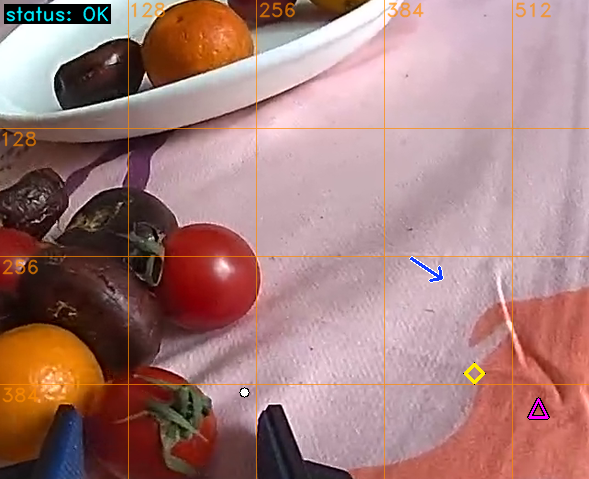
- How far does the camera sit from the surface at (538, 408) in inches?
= 4.6
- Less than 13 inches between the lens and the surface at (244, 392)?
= Yep.
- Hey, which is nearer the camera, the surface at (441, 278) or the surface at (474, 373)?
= surface at (474, 373)
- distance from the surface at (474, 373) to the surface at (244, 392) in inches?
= 2.2
